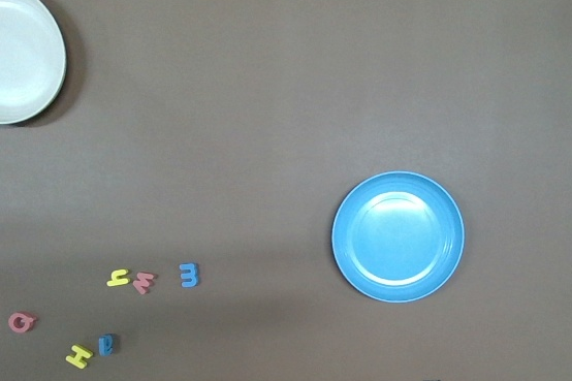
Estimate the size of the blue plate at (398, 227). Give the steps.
Physical size ≈ 19.6 cm
Edges: (332, 236), (464, 236)
Apparent size = 464 - 332 = 132 px
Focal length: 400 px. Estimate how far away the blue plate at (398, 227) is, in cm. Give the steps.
Depth = focal length × physical size / apparent size = 400 × 19.6 / 132 = 59.4 cm
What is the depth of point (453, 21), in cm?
58.1
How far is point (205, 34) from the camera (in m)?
0.584
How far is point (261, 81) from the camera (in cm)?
59.1
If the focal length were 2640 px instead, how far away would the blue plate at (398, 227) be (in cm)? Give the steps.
Depth = focal length × physical size / apparent size = 2640 × 19.6 / 132 = 392.0 cm
